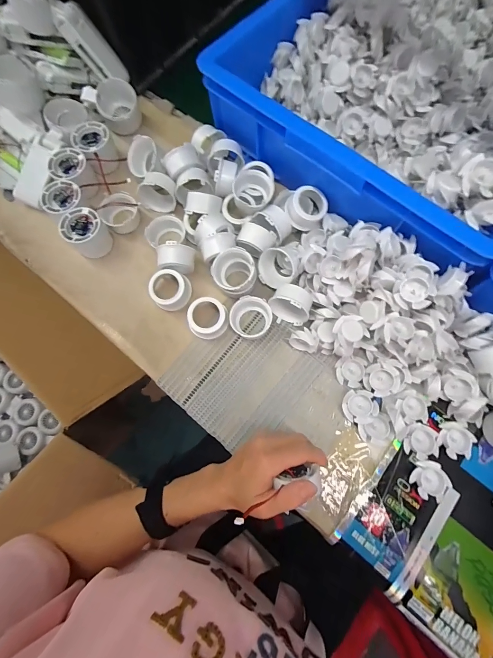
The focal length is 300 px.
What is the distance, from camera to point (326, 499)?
34.4 centimetres

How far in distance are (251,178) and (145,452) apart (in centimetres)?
98.2

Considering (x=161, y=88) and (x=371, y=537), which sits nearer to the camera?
(x=371, y=537)

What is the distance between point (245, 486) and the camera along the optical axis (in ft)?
0.96

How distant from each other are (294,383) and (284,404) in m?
0.03

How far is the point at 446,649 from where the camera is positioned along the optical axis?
0.30m

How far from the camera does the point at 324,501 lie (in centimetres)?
34.4

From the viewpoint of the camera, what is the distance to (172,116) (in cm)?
48.9

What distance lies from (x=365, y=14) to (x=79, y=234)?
1.607 feet

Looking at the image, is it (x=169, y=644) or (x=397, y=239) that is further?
(x=397, y=239)

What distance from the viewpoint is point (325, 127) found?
421 millimetres

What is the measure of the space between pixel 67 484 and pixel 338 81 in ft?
2.33

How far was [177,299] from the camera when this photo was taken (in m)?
0.39

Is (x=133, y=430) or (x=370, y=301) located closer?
(x=370, y=301)

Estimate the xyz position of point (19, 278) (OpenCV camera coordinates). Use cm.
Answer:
(-75.8, -16.9, 99.2)

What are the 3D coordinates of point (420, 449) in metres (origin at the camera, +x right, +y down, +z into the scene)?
(0.208, 0.144, 0.355)

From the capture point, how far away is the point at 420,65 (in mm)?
381

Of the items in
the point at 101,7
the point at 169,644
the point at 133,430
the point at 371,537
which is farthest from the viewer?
the point at 133,430

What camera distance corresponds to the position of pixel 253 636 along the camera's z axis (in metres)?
0.21

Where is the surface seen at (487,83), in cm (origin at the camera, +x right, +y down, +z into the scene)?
(35.2, -35.8, 43.3)

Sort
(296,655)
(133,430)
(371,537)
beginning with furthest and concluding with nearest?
(133,430)
(371,537)
(296,655)

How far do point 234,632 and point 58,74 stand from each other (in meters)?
0.70

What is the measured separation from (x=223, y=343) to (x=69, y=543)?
0.27 metres
